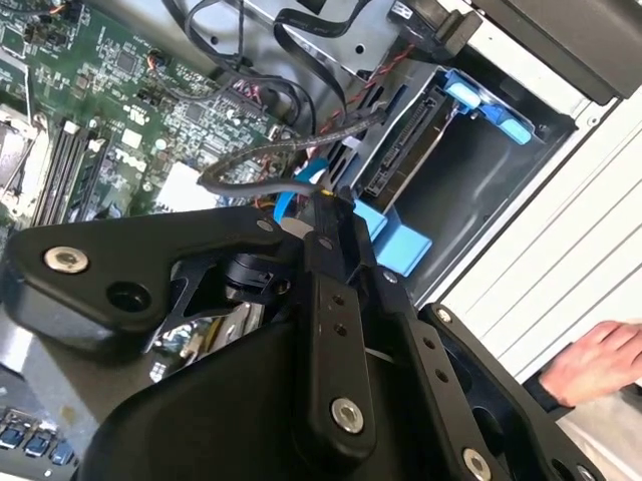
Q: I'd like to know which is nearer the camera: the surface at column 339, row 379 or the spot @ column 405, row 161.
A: the surface at column 339, row 379
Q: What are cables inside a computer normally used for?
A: They carry power and data between the computer's parts.
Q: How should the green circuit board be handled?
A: Hold it by its edges and ground yourself first, so that static doesn't damage it.
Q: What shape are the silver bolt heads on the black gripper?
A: The silver bolt heads are round.
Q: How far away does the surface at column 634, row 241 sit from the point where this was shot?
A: around 38.5 cm
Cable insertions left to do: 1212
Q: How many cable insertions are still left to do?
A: There are 1212 cable insertions left to do.
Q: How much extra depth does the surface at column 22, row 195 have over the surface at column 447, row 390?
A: around 26.3 cm
